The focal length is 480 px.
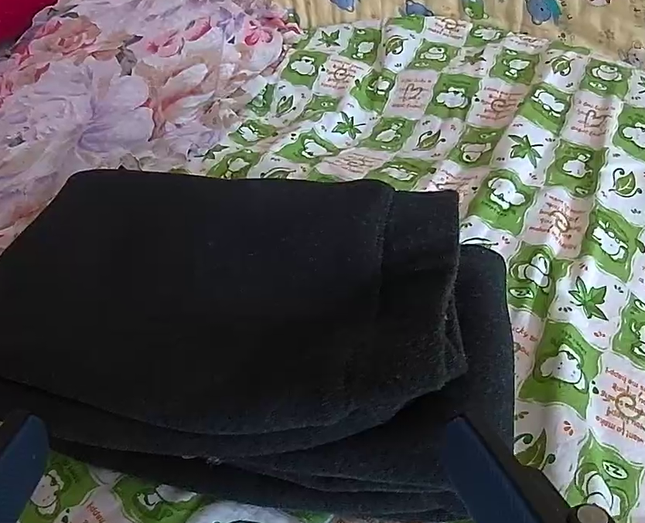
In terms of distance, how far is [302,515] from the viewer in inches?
6.79

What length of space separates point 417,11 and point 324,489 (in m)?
0.43

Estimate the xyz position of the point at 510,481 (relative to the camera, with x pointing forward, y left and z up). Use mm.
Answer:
(84, -39, -43)

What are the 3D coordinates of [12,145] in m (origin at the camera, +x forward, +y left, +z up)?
(0.338, 0.262, 0.104)

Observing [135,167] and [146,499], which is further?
[135,167]

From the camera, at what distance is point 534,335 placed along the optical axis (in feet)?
0.73

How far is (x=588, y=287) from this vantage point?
0.768 ft

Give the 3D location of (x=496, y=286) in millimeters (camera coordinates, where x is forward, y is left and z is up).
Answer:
(195, -75, -10)

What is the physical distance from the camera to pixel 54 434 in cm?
16.3

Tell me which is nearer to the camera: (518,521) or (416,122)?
(518,521)

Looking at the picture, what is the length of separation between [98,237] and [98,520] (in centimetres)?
13.4

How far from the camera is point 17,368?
0.16 metres

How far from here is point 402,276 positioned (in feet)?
0.56

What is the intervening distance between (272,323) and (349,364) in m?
0.04

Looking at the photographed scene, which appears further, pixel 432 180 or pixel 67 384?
pixel 432 180

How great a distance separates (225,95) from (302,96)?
75 millimetres

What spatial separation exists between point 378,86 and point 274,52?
117mm

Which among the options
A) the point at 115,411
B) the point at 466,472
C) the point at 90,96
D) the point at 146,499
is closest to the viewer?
the point at 466,472

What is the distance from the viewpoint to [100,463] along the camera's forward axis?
18.3cm

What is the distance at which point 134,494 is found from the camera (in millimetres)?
179

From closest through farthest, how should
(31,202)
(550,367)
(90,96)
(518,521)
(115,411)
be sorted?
(518,521), (115,411), (550,367), (31,202), (90,96)

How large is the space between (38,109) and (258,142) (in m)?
0.21

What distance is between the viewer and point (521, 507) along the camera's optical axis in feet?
0.25
